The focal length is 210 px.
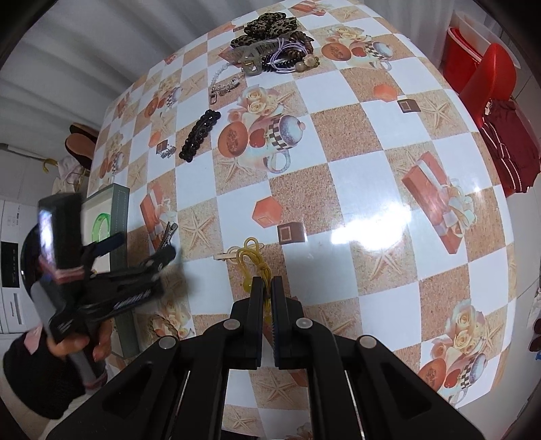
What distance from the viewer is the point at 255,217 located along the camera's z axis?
21.9 centimetres

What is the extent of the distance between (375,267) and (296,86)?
23.2 cm

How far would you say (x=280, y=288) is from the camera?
0.359ft

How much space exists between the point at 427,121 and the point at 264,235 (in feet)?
0.760

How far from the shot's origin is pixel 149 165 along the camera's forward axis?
0.965 feet

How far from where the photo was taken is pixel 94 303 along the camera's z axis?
0.118m

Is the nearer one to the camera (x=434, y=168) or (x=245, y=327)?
(x=245, y=327)

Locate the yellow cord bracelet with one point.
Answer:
(258, 263)

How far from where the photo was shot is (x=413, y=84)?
0.161 m

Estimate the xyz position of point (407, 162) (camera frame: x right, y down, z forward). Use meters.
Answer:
(0.146, -0.070, 0.168)

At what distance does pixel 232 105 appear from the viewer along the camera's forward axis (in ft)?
0.817

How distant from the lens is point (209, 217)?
23.9 centimetres

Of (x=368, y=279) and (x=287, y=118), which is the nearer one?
(x=368, y=279)

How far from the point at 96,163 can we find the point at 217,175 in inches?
16.46

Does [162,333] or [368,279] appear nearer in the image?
[368,279]

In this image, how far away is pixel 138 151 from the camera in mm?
314

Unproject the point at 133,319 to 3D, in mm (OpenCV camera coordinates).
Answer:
(-221, 147, 276)

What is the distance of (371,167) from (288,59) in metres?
0.195
